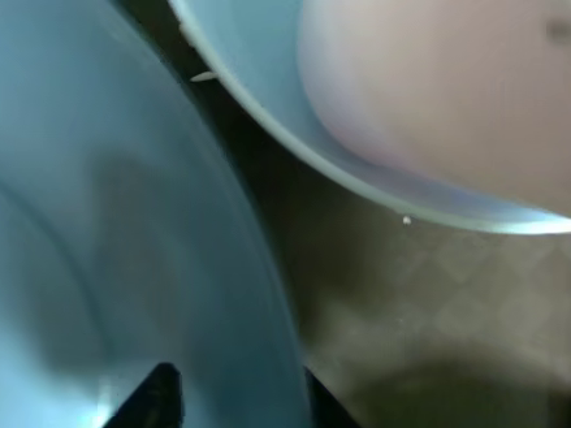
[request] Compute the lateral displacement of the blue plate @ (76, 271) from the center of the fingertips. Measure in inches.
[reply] Left by 1.6 inches
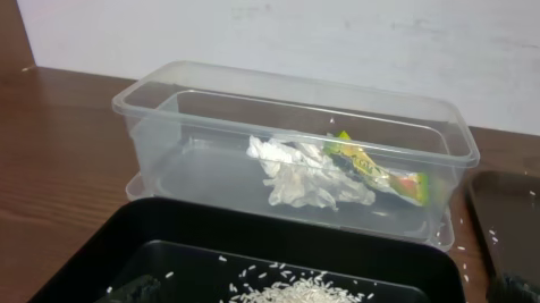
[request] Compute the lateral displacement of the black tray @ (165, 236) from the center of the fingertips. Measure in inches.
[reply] Left by 5.5 inches
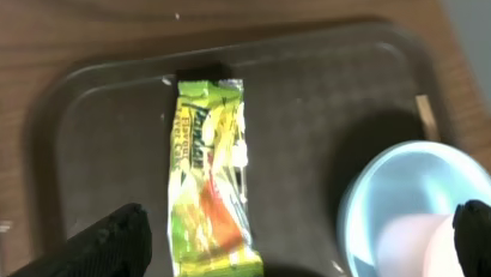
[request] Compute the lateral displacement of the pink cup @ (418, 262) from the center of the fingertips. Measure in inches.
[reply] Right by 2.6 inches
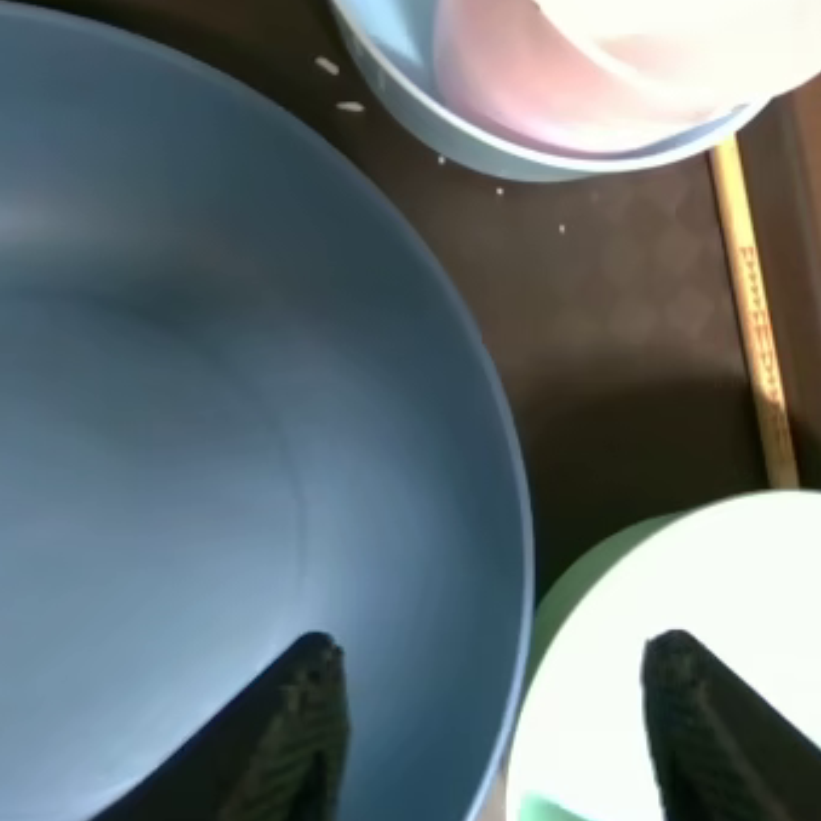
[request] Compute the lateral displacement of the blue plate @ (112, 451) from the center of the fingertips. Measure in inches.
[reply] Left by 3.4 inches
